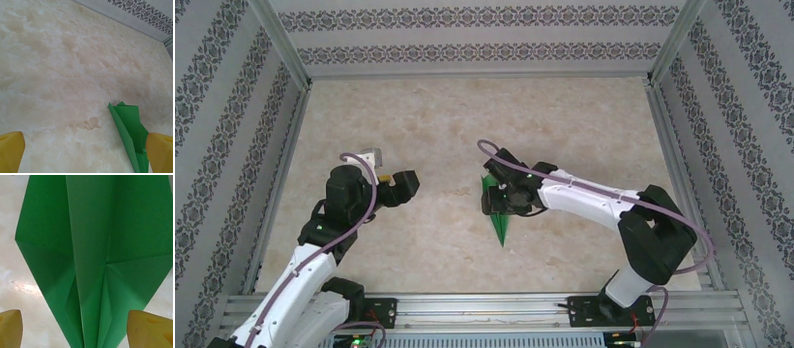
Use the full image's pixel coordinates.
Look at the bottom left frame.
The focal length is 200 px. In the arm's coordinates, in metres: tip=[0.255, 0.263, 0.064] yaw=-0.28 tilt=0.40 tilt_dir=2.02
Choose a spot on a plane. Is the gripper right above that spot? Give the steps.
Plane: pixel (115, 210)
Spot straight below the gripper: (84, 301)
Offset right in the image ~ 0.014 m
Offset up in the image ~ 0.050 m
Image right, in the arm's axes = (cos(yaw), sin(yaw)) = (cos(-0.28), sin(-0.28)) = (0.961, -0.276)
Image up, in the arm's axes = (-sin(yaw), cos(yaw)) = (0.276, 0.961)
Move = offset right * image right + offset up * image up = 0.014 * (0.961, -0.276) + 0.050 * (0.276, 0.961) = (0.027, 0.044) m
New position = tip + move = (0.255, 0.263) + (0.027, 0.044) = (0.282, 0.307) m
Distance to move = sqrt(0.027**2 + 0.044**2) = 0.052 m
Lined up (within 0.02 m)? 0.052 >= 0.02, so no
